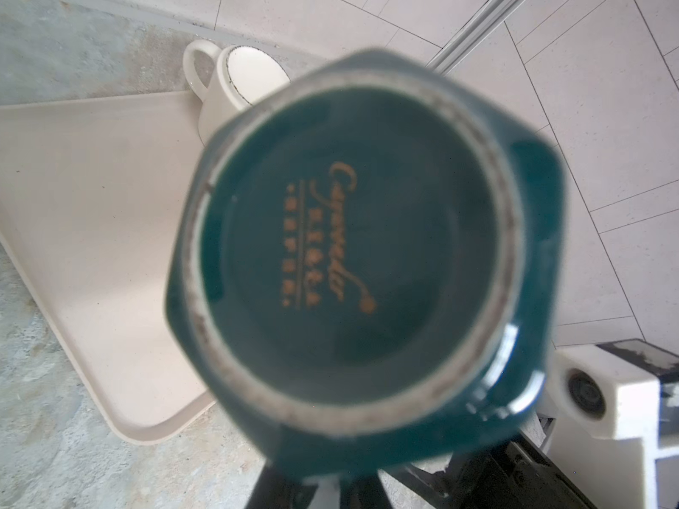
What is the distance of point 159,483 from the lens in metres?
0.20

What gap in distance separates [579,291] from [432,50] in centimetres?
51.4

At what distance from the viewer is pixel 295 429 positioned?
0.06 metres

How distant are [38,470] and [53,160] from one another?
21.6 cm

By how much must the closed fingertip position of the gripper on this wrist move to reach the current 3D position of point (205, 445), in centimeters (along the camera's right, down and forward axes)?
(-10.5, 9.5, 13.1)

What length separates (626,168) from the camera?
0.49m

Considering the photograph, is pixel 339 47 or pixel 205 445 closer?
pixel 205 445

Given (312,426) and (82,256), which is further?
(82,256)

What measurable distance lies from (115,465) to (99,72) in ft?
1.06

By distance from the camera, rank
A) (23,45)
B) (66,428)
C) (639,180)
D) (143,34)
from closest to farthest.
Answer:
1. (66,428)
2. (23,45)
3. (143,34)
4. (639,180)

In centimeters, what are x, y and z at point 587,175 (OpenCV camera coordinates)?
(41.5, -12.3, 52.0)

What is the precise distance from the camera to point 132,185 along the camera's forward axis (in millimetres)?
249

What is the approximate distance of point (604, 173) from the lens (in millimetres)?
504

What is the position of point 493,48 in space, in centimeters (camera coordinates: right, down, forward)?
(29.2, -36.7, 58.5)

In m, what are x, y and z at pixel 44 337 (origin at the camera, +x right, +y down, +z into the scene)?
(-0.211, 0.055, 0.184)

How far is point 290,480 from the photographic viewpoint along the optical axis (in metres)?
0.06

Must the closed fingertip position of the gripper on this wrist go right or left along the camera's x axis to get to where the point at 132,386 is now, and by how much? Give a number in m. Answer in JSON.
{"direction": "left", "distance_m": 0.155}

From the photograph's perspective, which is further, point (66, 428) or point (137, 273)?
point (137, 273)

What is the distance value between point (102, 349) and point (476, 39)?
74.7cm

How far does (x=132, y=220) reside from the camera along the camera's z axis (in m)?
0.24

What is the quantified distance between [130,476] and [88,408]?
5.6 centimetres

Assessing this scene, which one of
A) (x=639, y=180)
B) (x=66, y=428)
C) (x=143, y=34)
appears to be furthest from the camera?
(x=639, y=180)

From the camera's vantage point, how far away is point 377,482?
0.06 metres

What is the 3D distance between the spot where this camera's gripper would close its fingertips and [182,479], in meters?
0.20

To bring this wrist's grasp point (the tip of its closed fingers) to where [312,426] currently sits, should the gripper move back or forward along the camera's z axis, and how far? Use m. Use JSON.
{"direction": "back", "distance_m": 0.028}

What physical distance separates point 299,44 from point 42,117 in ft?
1.22

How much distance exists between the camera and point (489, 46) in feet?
1.94
